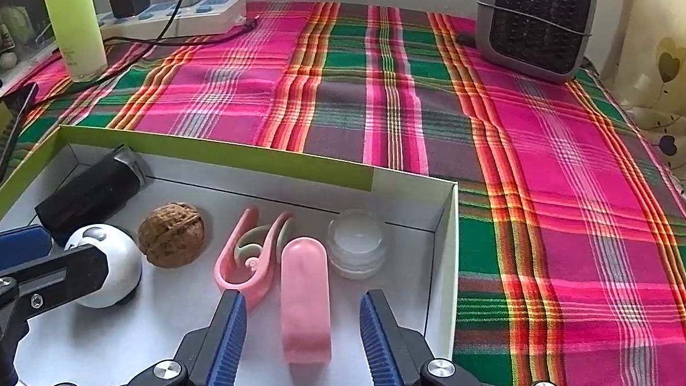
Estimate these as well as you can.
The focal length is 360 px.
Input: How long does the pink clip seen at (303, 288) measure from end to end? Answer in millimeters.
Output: 48 mm
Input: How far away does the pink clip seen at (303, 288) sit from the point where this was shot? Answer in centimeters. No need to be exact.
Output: 13 cm
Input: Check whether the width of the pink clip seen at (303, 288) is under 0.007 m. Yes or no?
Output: no
